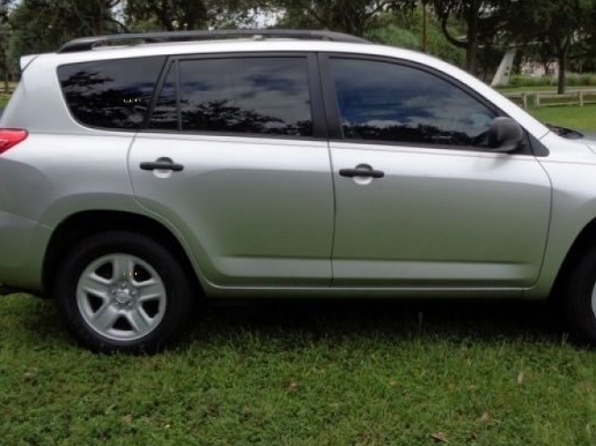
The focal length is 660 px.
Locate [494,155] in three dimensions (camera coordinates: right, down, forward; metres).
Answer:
(1.04, -0.36, 3.45)

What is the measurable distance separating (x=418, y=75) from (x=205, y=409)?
2.05 m

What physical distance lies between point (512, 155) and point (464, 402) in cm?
131

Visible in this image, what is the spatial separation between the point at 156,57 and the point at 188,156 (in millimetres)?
628

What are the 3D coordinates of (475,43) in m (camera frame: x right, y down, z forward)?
(8.78, -8.93, 32.22)

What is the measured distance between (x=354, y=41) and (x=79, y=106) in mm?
1567

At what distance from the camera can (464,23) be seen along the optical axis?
3488 cm

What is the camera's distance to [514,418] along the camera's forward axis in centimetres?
297

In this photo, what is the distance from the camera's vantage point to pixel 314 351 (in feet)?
12.3

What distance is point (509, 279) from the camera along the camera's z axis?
3.53m

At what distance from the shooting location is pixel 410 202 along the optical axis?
11.3 feet

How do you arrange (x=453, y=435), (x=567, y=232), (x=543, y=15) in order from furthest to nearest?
(x=543, y=15) > (x=567, y=232) > (x=453, y=435)

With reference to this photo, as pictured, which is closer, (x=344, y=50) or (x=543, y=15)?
(x=344, y=50)

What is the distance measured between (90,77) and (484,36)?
33.0 m

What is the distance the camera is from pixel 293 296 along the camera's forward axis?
370cm

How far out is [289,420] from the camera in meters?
3.07

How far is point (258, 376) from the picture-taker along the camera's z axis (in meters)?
3.50

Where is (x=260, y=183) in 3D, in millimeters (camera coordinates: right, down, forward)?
(-190, -209, 3496)

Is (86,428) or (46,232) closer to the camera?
(86,428)

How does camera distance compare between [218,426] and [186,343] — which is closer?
[218,426]

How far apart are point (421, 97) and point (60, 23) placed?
50.3 feet

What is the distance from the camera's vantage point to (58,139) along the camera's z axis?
3646 millimetres

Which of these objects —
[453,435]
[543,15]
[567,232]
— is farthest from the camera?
[543,15]
